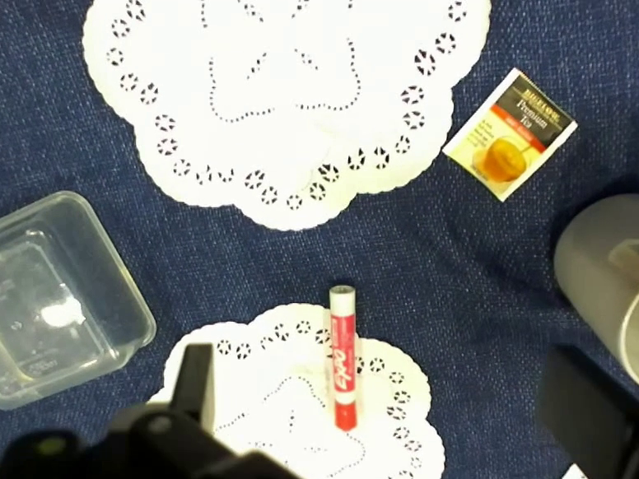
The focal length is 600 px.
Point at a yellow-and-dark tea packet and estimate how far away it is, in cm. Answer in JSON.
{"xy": [510, 137], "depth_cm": 39.1}
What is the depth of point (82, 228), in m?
0.42
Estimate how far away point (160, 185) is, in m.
0.42
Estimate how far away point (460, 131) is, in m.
0.39
